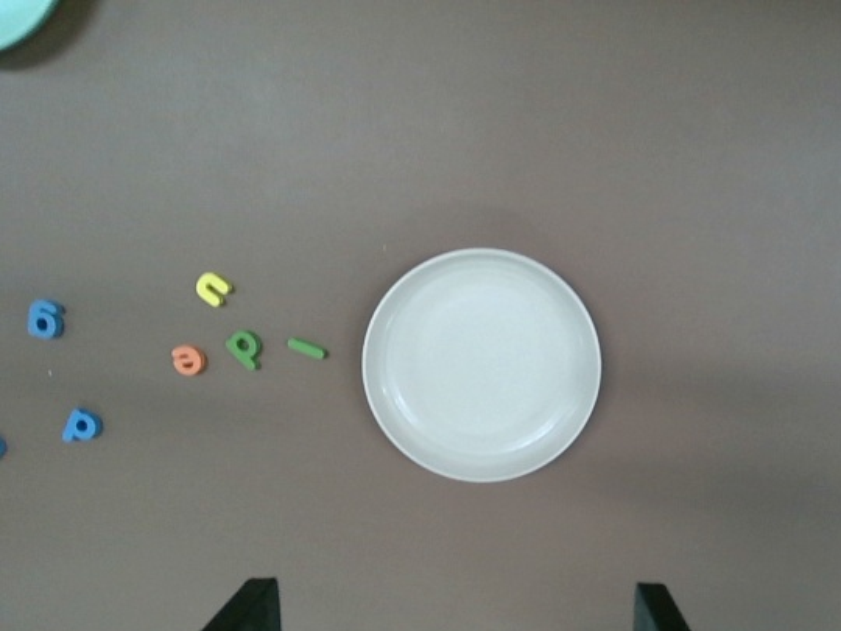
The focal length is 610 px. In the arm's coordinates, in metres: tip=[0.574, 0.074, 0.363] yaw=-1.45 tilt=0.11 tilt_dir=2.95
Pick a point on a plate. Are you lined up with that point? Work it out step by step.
Plate: at (483, 359)
Where the gripper would land: (500, 351)
Gap right in the image ≈ -0.015 m
Gap up in the image ≈ -0.006 m
Image right, in the arm's axes = (cos(yaw), sin(yaw)) = (cos(-1.45), sin(-1.45)) = (0.121, -0.993)
Image up, in the arm's axes = (-sin(yaw), cos(yaw)) = (0.993, 0.121)
Move = gap right × image right + gap up × image up = -0.015 × (0.121, -0.993) + (-0.006) × (0.993, 0.121) = (-0.008, 0.014) m
Target = tip + move = (0.574, 0.074) + (-0.008, 0.014) = (0.566, 0.088) m
Distance to move = √((-0.008)² + 0.014²) = 0.016 m
Lined up (within 0.02 m)? 0.016 < 0.02, so yes
